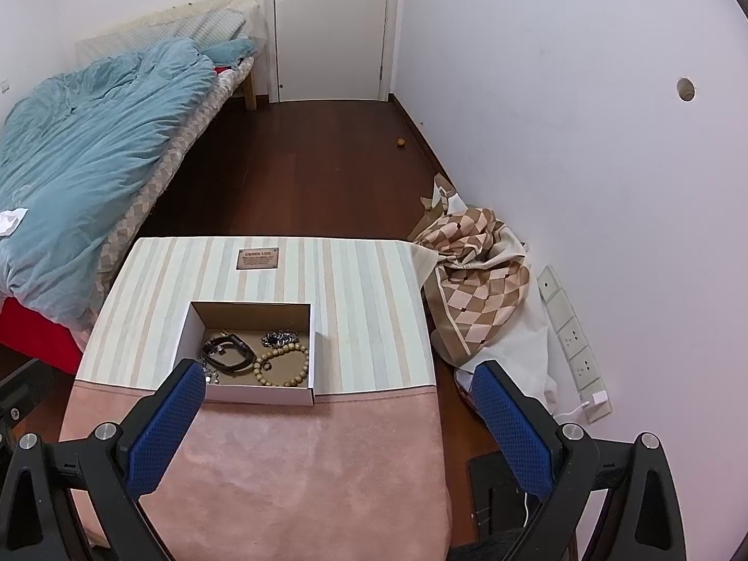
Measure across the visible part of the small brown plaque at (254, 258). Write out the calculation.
Physical span ≈ 7.6 cm
Edge pixels: (237, 259), (278, 258)
Span in the image = √((278 - 237)² + (259 - 258)²) = 41 px
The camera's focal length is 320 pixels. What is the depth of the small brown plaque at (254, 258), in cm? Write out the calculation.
Distance = focal length · physical span / span in the image = 320 · 7.6 / 41 = 59.3 cm
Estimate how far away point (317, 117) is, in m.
2.050
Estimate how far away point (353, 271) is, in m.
0.554
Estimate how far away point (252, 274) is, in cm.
54.3
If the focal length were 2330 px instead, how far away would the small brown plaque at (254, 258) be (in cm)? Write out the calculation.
Distance = focal length · physical span / span in the image = 2330 · 7.6 / 41 = 431.9 cm
